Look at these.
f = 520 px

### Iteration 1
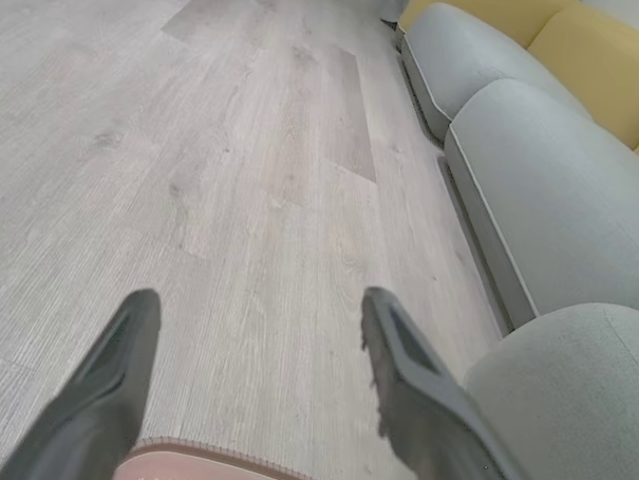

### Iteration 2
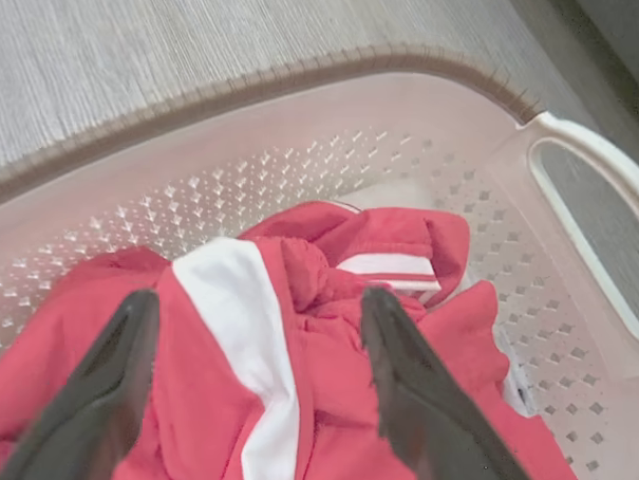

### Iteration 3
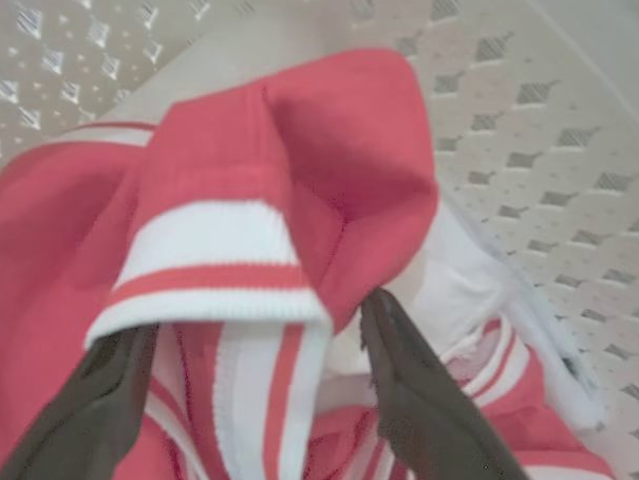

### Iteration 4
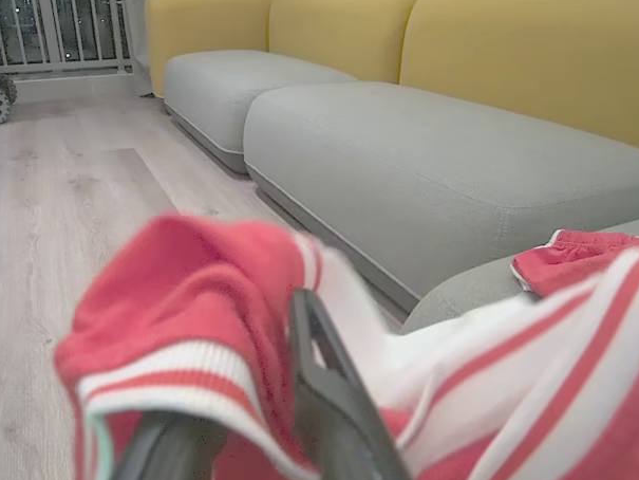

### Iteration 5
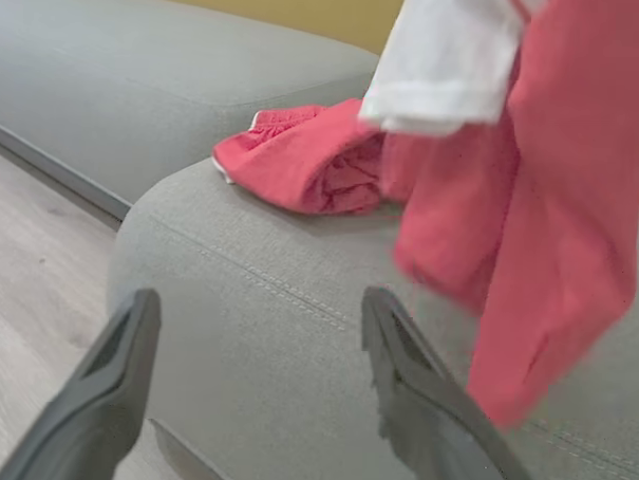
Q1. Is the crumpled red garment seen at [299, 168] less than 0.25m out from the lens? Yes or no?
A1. No.

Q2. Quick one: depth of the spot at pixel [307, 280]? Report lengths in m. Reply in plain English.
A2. The spot at pixel [307, 280] sits 0.41m from the camera.

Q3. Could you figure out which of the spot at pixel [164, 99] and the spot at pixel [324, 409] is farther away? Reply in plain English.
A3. Measured from the camera, the farther of the spot at pixel [164, 99] and the spot at pixel [324, 409] is the spot at pixel [164, 99].

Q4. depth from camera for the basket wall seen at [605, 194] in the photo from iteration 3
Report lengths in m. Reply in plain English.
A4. Looking through the camera, the basket wall seen at [605, 194] in the photo from iteration 3 is about 0.12m away.

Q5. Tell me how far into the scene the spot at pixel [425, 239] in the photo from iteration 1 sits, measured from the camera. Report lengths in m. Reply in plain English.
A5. From where the picture was taken, the spot at pixel [425, 239] in the photo from iteration 1 is about 1.39m away.

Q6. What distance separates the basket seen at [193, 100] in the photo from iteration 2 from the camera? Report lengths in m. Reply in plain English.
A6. The scene depth at the basket seen at [193, 100] in the photo from iteration 2 is 0.21m.

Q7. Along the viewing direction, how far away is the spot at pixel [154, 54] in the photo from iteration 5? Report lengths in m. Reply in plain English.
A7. The range from the camera to the spot at pixel [154, 54] in the photo from iteration 5 is 0.91m.

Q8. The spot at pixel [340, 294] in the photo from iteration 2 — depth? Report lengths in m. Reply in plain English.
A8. The range from the camera to the spot at pixel [340, 294] in the photo from iteration 2 is 0.24m.

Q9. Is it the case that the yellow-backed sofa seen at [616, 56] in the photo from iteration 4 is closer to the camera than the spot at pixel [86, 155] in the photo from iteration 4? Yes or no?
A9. Yes.

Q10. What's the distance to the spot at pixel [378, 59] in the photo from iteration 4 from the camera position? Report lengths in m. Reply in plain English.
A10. Along the camera's viewing axis, the spot at pixel [378, 59] in the photo from iteration 4 is 2.08m out.

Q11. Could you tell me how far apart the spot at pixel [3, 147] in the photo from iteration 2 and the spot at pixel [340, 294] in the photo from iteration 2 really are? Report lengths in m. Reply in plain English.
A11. The vector from the spot at pixel [3, 147] in the photo from iteration 2 to the spot at pixel [340, 294] in the photo from iteration 2 has a length of 0.27m.

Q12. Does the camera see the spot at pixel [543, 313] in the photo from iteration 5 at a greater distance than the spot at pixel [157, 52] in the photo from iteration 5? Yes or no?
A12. No.

